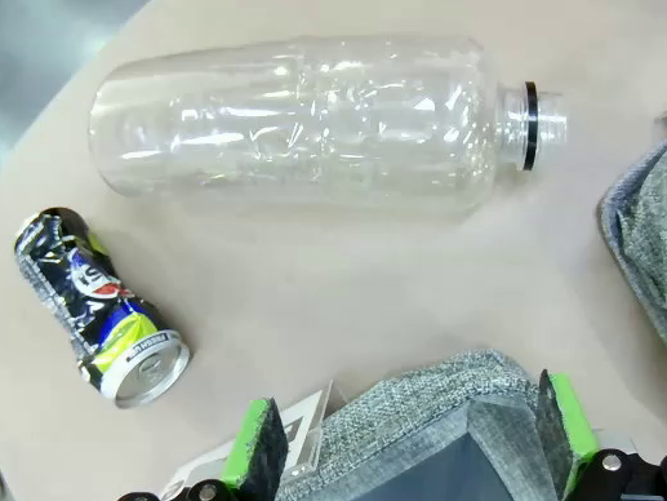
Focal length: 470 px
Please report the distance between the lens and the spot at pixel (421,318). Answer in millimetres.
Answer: about 237 mm
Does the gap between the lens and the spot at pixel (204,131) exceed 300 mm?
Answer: no
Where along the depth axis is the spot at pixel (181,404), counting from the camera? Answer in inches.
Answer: about 10.5 in
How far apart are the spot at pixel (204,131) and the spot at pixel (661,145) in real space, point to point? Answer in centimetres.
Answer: about 23.9 cm
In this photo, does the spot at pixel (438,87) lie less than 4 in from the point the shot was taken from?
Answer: no
